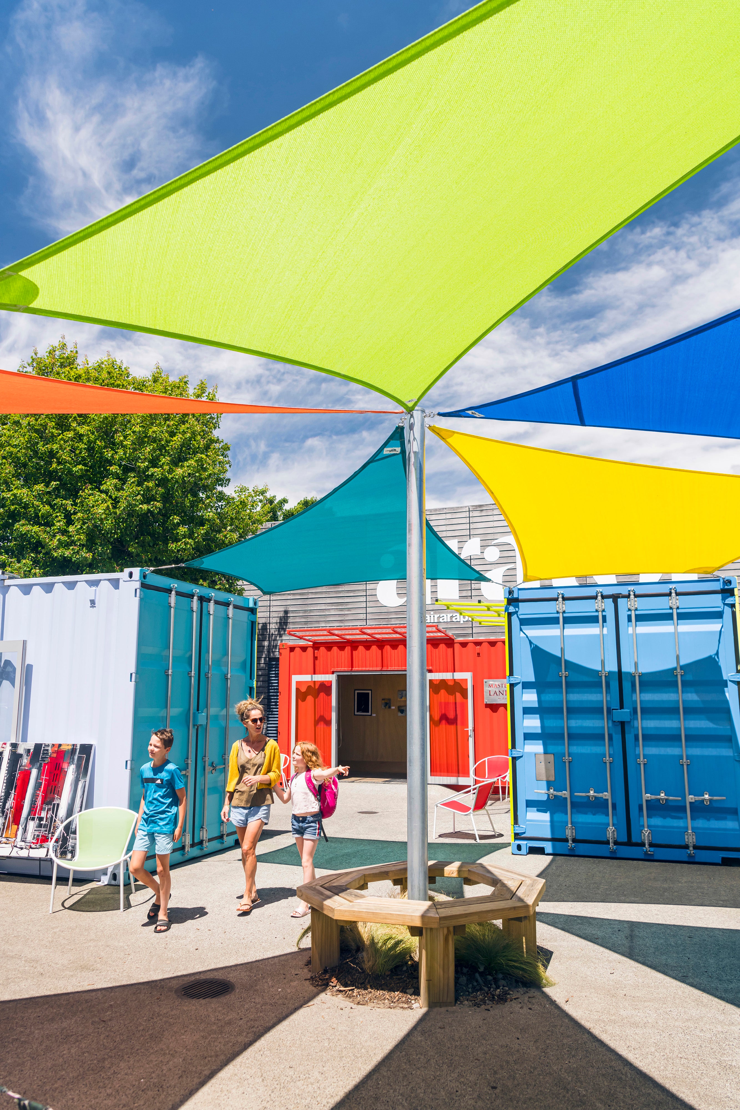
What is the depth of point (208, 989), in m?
3.943
